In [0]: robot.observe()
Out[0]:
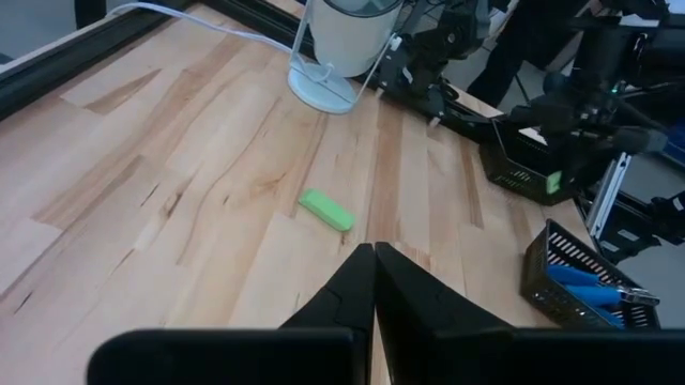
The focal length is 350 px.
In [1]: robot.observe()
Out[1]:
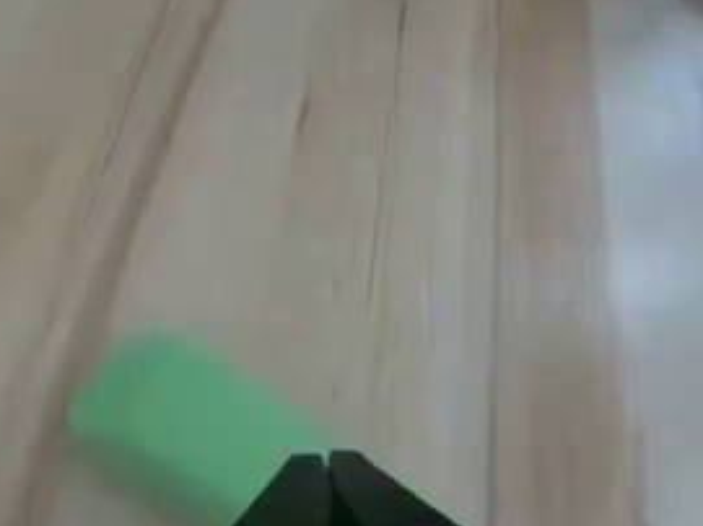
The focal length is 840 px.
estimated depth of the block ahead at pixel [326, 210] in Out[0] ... 353 millimeters
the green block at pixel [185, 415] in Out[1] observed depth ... 127 millimeters
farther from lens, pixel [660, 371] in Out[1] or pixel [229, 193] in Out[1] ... pixel [660, 371] in Out[1]
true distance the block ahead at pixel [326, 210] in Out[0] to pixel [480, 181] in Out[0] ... 297 millimeters
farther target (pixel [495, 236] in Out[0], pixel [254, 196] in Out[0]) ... pixel [495, 236] in Out[0]
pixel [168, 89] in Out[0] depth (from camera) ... 377 millimeters
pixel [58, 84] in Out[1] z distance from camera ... 158 millimeters
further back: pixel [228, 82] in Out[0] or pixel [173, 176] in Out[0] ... pixel [228, 82] in Out[0]
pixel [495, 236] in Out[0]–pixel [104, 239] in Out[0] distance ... 433 millimeters
